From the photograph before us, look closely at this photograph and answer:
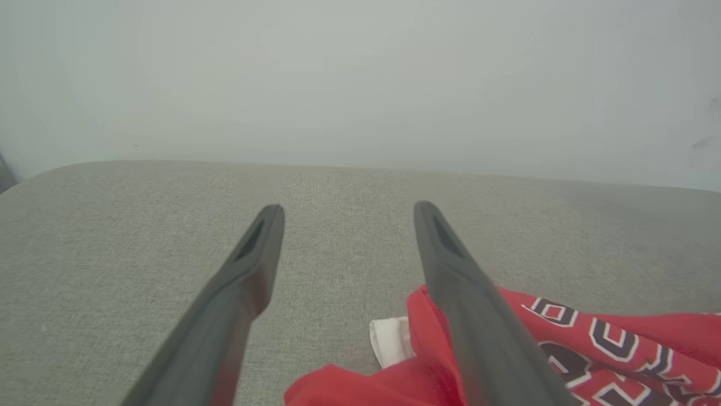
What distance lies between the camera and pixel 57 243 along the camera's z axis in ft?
0.947

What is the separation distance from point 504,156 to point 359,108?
0.980ft

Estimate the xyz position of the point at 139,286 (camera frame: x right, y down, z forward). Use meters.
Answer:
(-0.171, 0.064, 0.254)

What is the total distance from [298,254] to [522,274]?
7.77 inches

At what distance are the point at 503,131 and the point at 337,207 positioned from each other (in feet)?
1.325

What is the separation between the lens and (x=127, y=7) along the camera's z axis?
46.9cm

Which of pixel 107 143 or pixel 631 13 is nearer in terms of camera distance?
pixel 631 13

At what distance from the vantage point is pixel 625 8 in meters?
0.491

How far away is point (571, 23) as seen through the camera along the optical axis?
50.2cm

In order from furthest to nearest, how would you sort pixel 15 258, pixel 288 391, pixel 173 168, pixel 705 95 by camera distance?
pixel 705 95 > pixel 173 168 > pixel 15 258 > pixel 288 391

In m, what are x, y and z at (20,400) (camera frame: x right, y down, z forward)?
(-0.198, 0.116, 0.183)

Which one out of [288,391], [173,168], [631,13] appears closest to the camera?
[288,391]

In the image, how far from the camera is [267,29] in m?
0.494

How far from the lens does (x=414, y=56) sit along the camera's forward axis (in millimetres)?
522

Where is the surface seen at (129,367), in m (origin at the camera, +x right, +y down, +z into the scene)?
(-0.144, 0.103, 0.205)

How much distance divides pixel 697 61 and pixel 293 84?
72.0 cm

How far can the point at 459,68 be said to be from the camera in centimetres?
53.6

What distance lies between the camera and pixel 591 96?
570 mm

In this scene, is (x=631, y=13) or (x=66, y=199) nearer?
(x=66, y=199)

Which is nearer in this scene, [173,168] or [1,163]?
[173,168]

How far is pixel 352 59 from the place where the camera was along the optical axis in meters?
0.523

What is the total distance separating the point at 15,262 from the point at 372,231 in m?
0.309

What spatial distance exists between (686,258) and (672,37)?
0.438 m
